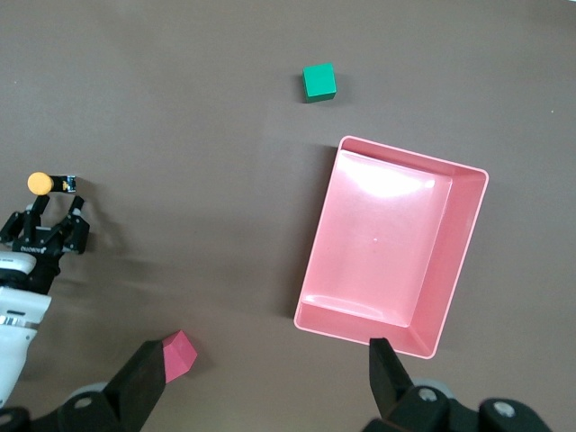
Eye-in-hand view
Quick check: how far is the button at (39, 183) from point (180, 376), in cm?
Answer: 43.8
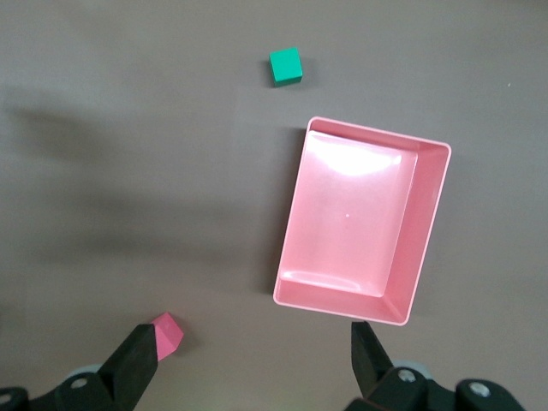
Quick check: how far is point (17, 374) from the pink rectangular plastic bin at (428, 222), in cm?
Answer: 87.3
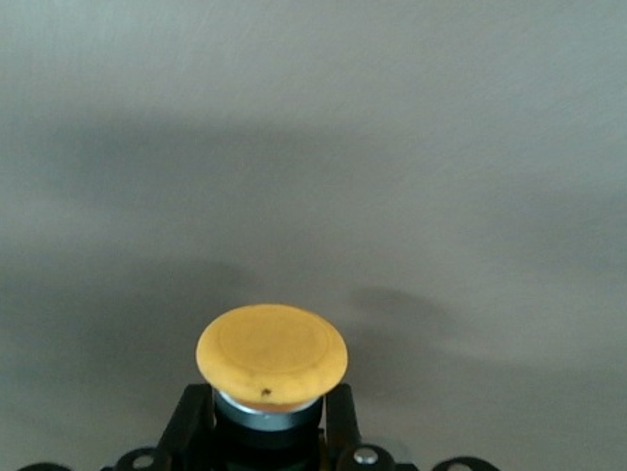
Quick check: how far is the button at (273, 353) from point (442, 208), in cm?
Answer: 9.0
